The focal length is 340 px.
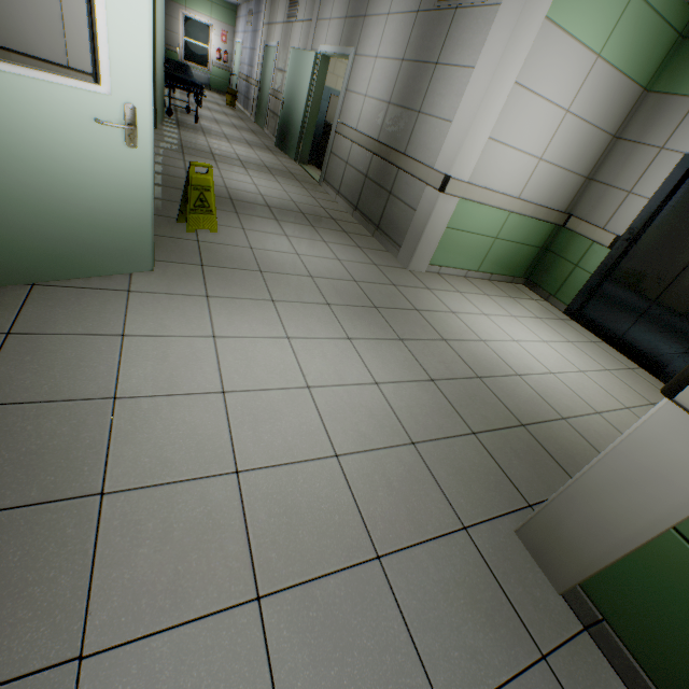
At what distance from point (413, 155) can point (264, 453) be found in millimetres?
4148

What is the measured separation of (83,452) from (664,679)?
2.36 m

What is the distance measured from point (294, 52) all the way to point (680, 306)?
8.68 metres

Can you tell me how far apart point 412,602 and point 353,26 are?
7.67 meters

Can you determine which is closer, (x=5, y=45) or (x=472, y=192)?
(x=5, y=45)

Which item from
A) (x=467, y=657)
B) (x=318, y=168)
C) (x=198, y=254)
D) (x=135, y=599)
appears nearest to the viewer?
(x=135, y=599)

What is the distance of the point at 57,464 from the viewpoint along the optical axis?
1.35 meters

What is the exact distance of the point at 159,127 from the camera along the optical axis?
671 cm

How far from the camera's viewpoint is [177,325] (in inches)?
87.4

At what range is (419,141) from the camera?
4250 millimetres

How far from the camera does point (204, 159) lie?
18.9 feet

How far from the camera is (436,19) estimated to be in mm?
3992

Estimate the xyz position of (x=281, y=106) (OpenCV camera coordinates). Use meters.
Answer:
(-1.54, -5.82, 8.41)

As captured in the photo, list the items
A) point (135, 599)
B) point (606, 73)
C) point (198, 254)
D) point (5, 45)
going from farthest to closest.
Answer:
point (606, 73)
point (198, 254)
point (5, 45)
point (135, 599)

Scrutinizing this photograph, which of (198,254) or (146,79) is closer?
(146,79)

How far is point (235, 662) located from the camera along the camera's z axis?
1.06 meters

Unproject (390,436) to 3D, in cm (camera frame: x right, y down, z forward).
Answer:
(27, 54, 201)

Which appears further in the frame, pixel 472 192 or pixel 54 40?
pixel 472 192

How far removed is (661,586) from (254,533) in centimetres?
152

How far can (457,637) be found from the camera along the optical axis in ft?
4.23

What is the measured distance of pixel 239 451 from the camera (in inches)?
64.4

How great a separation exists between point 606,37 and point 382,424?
457cm

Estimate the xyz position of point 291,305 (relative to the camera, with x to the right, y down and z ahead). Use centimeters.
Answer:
(-44, -33, 285)
